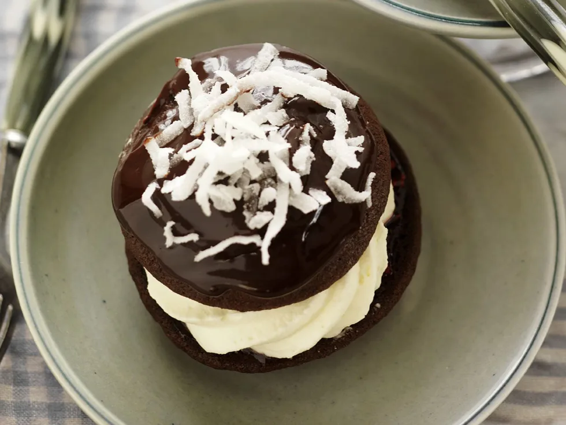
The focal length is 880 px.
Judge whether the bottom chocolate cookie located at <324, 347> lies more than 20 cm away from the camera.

yes

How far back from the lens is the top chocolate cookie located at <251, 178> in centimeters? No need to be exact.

approx. 20 cm

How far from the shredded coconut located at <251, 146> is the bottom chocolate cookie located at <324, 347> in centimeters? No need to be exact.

approx. 7 cm

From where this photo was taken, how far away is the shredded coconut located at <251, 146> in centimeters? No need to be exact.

approx. 20 cm

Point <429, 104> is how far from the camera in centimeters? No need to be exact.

approx. 28 cm

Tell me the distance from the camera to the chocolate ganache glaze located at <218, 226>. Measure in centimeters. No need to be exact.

approx. 20 cm

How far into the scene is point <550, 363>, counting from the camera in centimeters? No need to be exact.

approx. 26 cm

